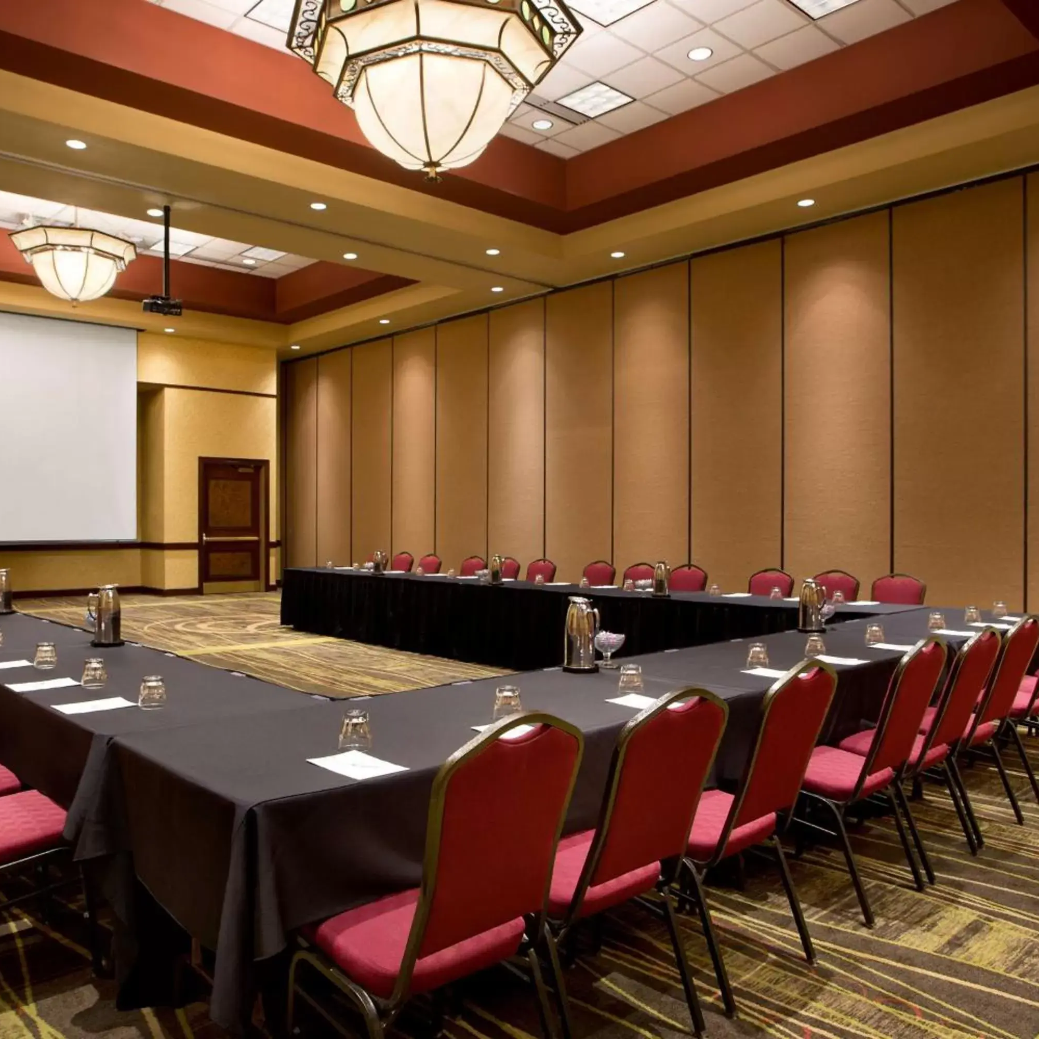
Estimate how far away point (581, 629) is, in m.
3.445
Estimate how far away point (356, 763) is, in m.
2.141
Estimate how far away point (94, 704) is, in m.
2.834
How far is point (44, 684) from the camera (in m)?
3.176
